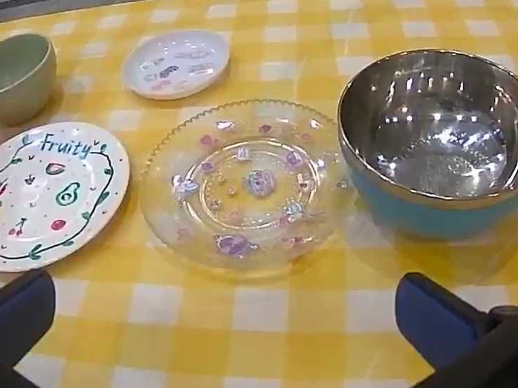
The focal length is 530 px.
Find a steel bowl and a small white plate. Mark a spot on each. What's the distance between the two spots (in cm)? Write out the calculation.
Steel bowl: at (445, 137), depth: about 31.2 cm
Small white plate: at (178, 63), depth: about 48.1 cm
Gap across the image: about 19.4 cm
Depth gap = 48.1 - 31.2 = 16.9 cm
Total distance = sqrt(gap across the image^2 + depth gap^2) = sqrt(19.4^2 + 16.9^2) = 25.7 cm
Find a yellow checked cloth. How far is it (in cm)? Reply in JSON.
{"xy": [147, 326], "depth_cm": 30.0}
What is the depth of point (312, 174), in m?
0.361
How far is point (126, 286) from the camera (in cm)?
32.3
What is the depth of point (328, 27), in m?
0.490
